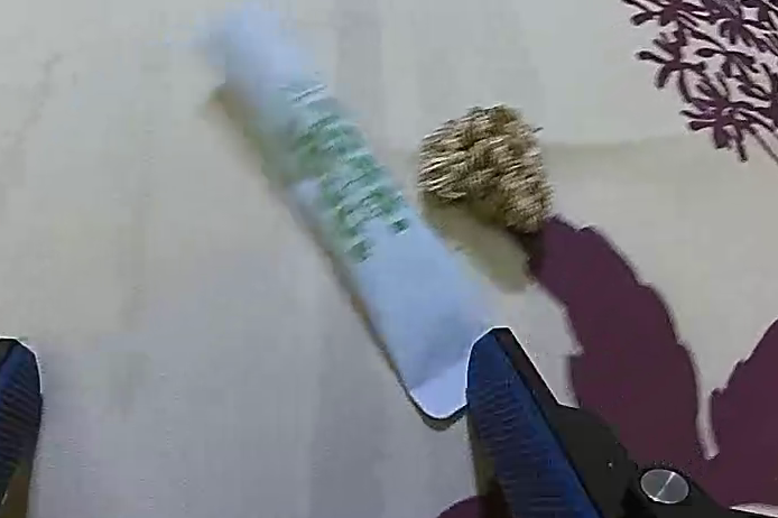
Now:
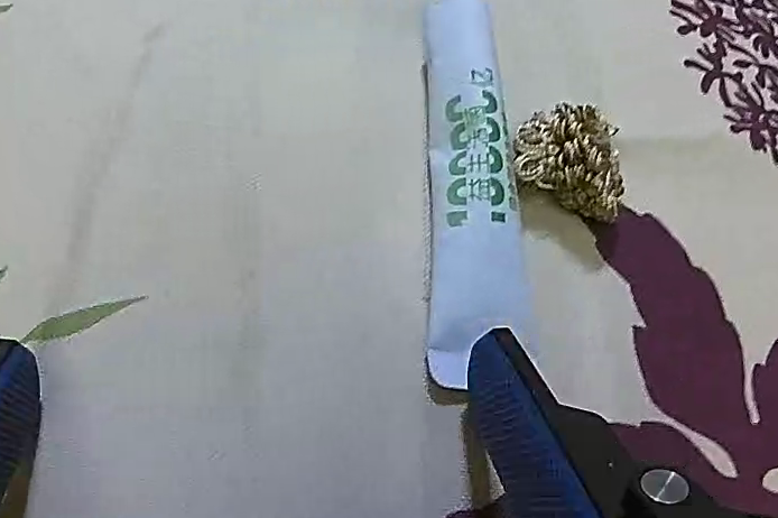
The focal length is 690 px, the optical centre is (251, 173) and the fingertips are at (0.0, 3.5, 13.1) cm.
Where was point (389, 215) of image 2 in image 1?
[299, 236]
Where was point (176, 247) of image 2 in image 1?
[69, 282]
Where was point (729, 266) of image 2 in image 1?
[683, 279]
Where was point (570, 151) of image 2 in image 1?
[478, 154]
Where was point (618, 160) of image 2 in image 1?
[538, 162]
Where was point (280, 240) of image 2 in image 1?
[182, 269]
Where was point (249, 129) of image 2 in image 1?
[154, 154]
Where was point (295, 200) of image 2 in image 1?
[194, 227]
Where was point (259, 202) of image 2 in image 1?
[160, 230]
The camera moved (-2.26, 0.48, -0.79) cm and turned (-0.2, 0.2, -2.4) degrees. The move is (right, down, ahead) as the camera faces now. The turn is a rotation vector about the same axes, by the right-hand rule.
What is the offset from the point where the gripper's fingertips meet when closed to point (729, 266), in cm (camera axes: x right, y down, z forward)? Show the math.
Same point in image 1: (683, 279)
Lens distortion: too large to triangulate
Estimated depth: about 14.0 cm
Right of the camera: about 11.8 cm
Down from the camera: about 2.3 cm
From the fingertips = (right, down, depth) - fingertips = (11.8, 2.3, 14.0) - (0.0, 3.5, 13.1) = (11.8, -1.2, 0.9) cm
Is that point where the fingertips would close? no
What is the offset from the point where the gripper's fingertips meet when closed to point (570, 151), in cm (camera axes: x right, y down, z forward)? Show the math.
Same point in image 1: (478, 154)
Lens distortion: too large to triangulate
Estimated depth: about 14.1 cm
Right of the camera: about 7.0 cm
Down from the camera: about -0.5 cm
From the fingertips = (right, down, depth) - fingertips = (7.0, -0.5, 14.1) - (0.0, 3.5, 13.1) = (7.0, -4.0, 1.0) cm
Is that point where the fingertips would close? no
